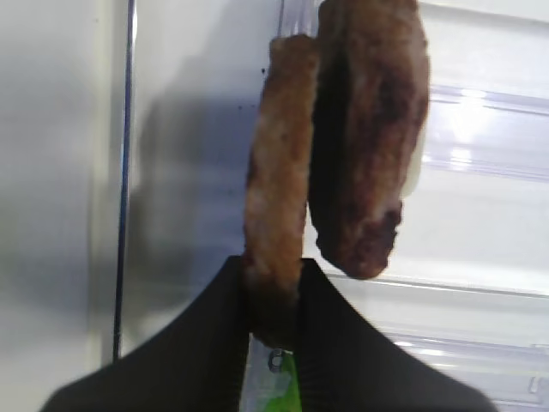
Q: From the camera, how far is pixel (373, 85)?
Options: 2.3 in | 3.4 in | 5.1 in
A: 3.4 in
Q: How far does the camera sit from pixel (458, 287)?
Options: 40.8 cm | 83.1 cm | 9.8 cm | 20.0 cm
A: 20.0 cm
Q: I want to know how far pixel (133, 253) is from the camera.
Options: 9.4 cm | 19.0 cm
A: 19.0 cm
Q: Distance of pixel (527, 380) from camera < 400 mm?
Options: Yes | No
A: Yes
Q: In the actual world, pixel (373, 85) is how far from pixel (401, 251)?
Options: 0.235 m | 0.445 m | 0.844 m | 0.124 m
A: 0.124 m
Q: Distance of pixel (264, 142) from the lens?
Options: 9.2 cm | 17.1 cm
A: 9.2 cm
